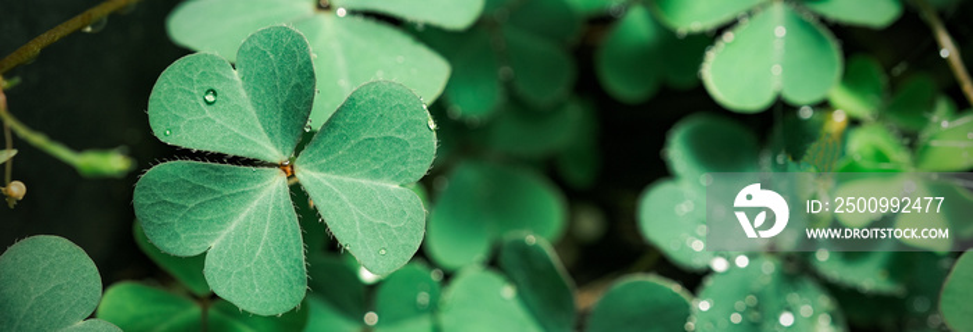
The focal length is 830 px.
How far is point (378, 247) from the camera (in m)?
0.075
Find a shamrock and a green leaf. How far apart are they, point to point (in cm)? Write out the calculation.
Shamrock: at (260, 188), depth ≈ 7.7 cm
Green leaf: at (371, 174), depth ≈ 7.7 cm
Difference in the image plane ≈ 1.0 cm
Depth difference = 7.7 - 7.7 = 0.0 cm
Total distance = √(difference in the image plane² + depth difference²) = √(1.0² + 0.0²) = 1.0 cm
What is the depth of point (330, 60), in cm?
8.9
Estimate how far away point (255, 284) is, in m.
0.075
